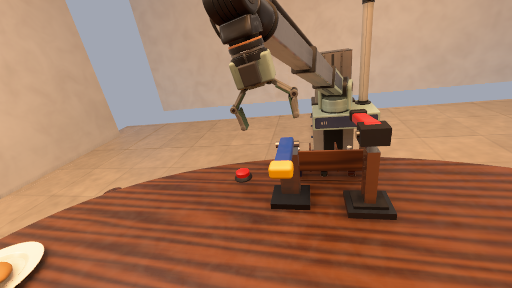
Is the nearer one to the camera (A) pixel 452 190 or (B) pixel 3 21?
(A) pixel 452 190

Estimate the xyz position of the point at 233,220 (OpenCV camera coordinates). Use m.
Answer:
(-0.074, 0.251, 0.736)

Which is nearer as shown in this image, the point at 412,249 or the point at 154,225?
the point at 412,249

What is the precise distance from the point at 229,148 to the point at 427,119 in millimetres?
2876

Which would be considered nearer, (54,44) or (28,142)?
(28,142)

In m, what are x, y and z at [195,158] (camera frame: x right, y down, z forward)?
(-0.836, 0.200, 3.103)

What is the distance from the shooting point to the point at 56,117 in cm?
346.8

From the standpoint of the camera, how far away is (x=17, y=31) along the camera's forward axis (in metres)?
3.04

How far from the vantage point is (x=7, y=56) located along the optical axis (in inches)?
115.43

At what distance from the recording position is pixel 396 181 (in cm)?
80.3

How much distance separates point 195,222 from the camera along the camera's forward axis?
2.469 feet

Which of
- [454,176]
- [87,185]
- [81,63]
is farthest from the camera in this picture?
[81,63]

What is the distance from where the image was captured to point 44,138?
3301 millimetres

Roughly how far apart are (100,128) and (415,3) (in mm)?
6253

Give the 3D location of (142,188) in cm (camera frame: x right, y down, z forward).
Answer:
(-50.6, 19.8, 100.2)

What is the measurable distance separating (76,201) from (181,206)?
2.43 metres

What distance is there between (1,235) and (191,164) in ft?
6.13

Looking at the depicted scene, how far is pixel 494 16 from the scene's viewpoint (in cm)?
397.1

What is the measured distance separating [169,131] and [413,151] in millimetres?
3949

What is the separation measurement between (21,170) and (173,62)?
3618 mm

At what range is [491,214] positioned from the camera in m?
0.62

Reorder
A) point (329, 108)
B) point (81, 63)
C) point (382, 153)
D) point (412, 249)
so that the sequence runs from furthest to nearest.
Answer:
point (81, 63)
point (382, 153)
point (329, 108)
point (412, 249)

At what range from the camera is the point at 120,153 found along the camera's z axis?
3.68 meters
